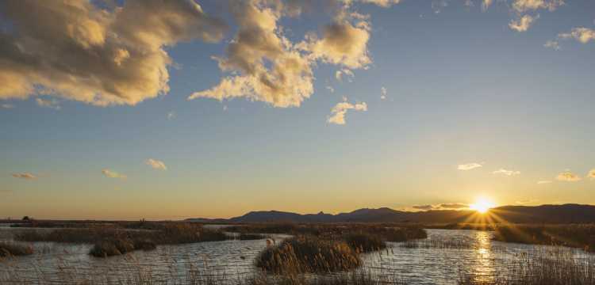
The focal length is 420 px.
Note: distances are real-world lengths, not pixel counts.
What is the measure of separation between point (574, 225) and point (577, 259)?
94.5 ft

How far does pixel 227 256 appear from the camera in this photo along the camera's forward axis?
82.2ft

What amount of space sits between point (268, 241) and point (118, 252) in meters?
13.7

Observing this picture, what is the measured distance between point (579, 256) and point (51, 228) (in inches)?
2703

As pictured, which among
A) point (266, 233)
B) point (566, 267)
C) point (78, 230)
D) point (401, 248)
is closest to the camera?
point (566, 267)

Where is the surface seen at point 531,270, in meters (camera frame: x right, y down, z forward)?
(8.25, 4.51, 14.64)

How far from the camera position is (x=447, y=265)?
69.1ft

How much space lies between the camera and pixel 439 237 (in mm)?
46250

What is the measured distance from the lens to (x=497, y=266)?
20.7 meters

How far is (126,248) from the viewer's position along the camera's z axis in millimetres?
26641

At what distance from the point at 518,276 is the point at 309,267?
8.00 meters

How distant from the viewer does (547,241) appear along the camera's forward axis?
3528 centimetres

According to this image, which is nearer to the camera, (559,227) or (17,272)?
(17,272)

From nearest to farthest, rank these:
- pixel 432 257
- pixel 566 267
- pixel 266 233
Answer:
pixel 566 267
pixel 432 257
pixel 266 233

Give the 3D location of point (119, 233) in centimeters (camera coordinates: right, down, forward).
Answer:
(-1651, 842, 3859)

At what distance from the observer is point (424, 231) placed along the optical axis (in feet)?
169

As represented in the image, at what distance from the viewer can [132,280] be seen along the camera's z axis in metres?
15.3

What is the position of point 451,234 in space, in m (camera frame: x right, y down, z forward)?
(19.72, 11.81, 53.19)

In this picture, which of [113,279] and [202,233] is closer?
[113,279]

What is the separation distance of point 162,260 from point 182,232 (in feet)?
56.4

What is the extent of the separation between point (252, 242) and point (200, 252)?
10.3m

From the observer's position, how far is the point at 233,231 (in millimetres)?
57344
